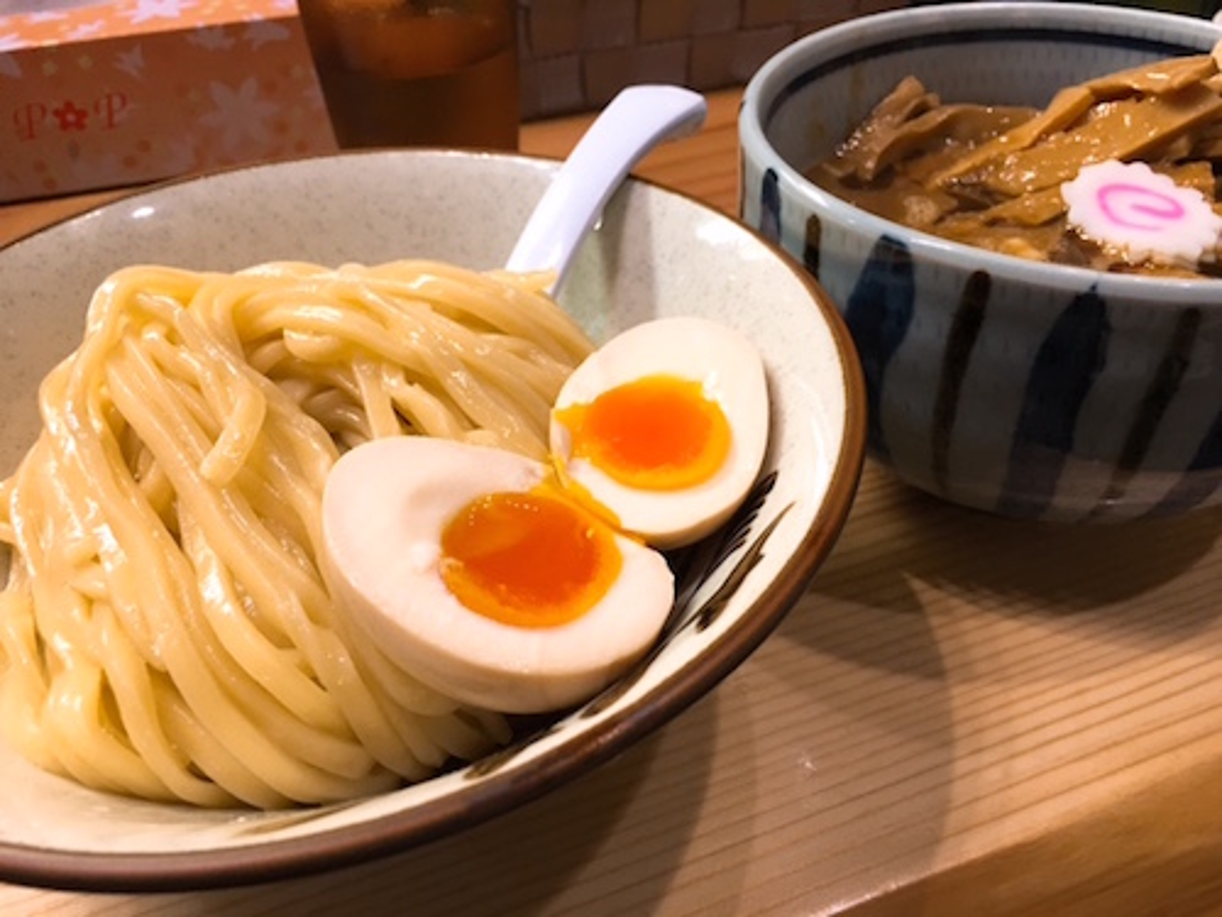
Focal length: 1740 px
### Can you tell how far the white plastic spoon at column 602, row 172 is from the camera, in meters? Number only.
0.376

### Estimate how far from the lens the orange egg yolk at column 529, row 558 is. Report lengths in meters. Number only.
0.292

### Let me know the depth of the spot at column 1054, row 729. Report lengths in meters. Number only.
0.317

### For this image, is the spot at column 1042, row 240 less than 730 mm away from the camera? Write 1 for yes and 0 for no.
1

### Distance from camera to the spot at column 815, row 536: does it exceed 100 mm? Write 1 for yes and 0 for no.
1

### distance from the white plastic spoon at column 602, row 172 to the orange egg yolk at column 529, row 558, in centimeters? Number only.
11.6

